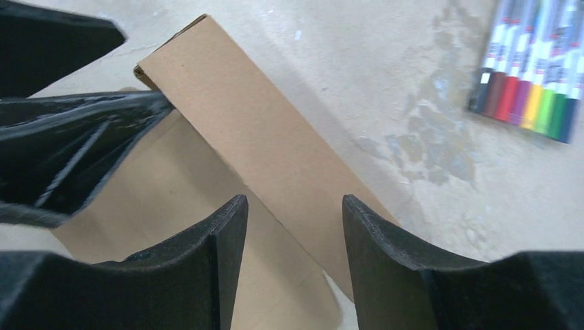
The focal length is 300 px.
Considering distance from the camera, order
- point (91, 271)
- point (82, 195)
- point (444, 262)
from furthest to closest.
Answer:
point (82, 195) → point (444, 262) → point (91, 271)

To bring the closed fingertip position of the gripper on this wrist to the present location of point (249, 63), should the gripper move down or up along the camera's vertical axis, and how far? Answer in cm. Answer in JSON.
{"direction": "up", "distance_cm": 7.4}

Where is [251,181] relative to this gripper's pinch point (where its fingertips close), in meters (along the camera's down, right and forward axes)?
(-0.009, -0.023, 0.008)

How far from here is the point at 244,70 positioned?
0.163 m

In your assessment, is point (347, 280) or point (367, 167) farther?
point (367, 167)

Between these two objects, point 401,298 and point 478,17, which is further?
point 478,17

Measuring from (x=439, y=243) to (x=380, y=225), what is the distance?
19.9cm

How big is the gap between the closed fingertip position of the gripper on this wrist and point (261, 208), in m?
0.110

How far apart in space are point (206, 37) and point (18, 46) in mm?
93

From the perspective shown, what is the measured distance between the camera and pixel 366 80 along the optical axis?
0.873 feet

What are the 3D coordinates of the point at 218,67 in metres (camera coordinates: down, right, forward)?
(-0.056, -0.043, 0.161)

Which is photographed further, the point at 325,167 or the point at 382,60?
the point at 382,60

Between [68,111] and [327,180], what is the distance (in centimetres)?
12.2

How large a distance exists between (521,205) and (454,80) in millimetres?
131

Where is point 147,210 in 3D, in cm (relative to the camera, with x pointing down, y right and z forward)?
(3.4, -12.4, 24.5)

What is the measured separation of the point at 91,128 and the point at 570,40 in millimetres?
381

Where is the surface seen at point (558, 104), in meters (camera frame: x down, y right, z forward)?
(-0.059, 0.234, 0.266)

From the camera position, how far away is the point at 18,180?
124mm

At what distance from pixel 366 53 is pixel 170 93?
0.597 feet

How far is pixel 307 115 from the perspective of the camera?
26.0 cm

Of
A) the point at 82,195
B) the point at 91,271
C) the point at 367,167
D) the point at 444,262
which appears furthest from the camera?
the point at 367,167

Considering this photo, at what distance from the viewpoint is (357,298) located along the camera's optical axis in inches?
4.57

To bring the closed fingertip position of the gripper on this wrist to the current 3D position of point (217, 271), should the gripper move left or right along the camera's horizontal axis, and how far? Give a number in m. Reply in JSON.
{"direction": "left", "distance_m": 0.023}

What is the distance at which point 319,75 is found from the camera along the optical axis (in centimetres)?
26.2

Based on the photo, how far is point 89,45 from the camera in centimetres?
17.1

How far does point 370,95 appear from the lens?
266mm

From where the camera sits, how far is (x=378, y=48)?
0.268 m
